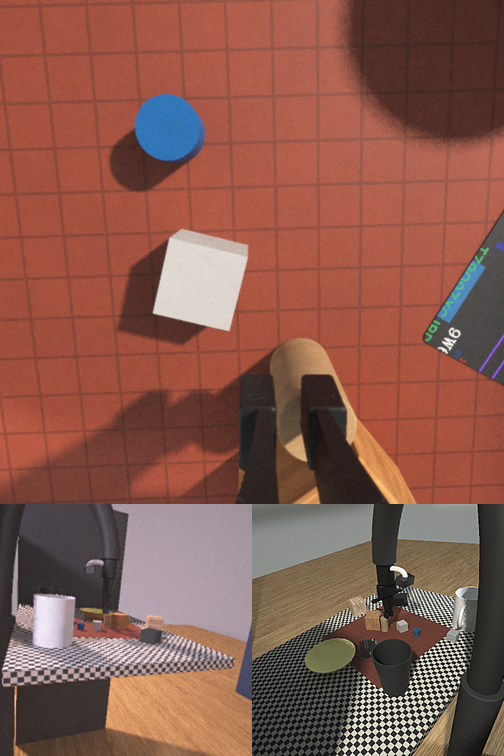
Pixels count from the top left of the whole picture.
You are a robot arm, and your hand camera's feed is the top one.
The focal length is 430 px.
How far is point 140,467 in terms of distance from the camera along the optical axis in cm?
19.0

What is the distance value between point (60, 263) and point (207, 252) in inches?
2.71

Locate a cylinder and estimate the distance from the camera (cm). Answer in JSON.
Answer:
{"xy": [289, 385], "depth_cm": 14.5}

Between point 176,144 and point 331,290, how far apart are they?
0.085 meters

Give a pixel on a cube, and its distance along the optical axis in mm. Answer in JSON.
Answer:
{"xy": [200, 279], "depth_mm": 148}

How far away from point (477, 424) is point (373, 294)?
0.254 ft

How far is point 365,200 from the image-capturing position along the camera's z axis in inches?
6.77

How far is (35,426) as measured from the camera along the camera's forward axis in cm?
18.6

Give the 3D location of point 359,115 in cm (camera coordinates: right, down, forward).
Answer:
(4.2, -5.3, 16.6)

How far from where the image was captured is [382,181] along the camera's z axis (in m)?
0.171

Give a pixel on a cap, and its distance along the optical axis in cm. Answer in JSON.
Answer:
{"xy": [169, 129], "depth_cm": 14.7}

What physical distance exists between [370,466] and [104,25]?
7.19 inches

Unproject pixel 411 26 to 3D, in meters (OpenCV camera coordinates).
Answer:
(0.061, -0.085, 0.161)

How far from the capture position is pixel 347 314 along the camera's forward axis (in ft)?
0.590

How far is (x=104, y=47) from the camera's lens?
161mm

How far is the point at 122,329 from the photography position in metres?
0.180

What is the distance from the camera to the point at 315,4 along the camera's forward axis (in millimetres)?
160
